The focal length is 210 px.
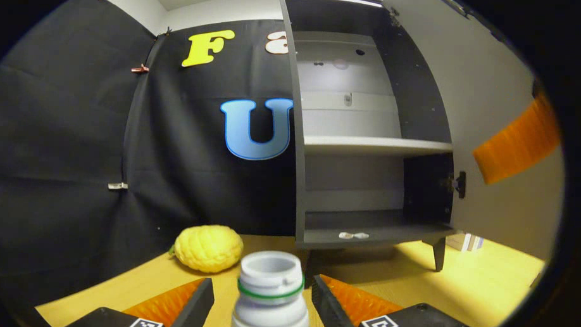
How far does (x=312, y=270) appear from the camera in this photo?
1.226 ft

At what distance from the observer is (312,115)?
588 mm

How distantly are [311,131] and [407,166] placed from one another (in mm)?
299

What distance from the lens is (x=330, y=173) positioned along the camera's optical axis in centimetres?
52.7

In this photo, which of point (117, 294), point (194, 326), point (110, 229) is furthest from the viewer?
point (110, 229)

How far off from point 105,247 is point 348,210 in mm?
847

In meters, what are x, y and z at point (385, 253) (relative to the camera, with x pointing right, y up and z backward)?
(0.254, -0.248, -0.433)

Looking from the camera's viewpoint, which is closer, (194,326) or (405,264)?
(194,326)

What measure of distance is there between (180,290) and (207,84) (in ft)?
2.763

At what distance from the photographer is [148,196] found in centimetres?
64.5

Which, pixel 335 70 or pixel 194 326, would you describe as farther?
pixel 335 70

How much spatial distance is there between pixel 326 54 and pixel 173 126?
2.100 ft

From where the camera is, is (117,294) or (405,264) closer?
(117,294)

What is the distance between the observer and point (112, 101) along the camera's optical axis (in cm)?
52.4

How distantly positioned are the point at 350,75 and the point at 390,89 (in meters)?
0.139

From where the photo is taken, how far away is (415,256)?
0.387 metres

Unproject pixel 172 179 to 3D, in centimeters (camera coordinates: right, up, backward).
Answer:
(-45.8, -6.0, -69.2)

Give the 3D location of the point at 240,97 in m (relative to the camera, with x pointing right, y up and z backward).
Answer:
(-0.182, 0.290, -0.718)

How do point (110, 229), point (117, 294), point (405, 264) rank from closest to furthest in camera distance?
point (117, 294) < point (405, 264) < point (110, 229)

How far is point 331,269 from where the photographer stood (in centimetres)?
37.2

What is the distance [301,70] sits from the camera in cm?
59.8

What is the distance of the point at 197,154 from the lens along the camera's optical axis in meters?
0.709

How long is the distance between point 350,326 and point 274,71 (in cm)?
82.2
